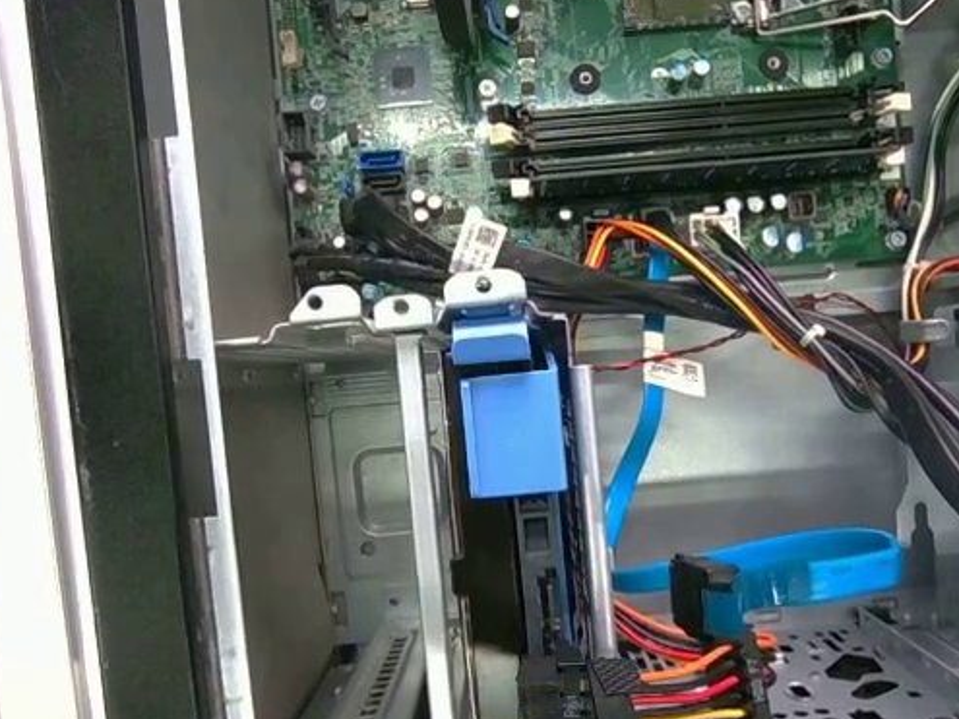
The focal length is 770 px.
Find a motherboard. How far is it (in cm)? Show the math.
Location: (553, 78)
Opposite edges: (279, 94), (901, 94)
Size in pixels = 901 - 279 = 622 px
True size ≈ 23.9 cm
Depth = focal length · true size / size in pixels = 770 · 23.9 / 622 = 29.6 cm
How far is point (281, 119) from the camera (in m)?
0.293
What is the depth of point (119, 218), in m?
0.147
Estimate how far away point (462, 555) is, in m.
0.171
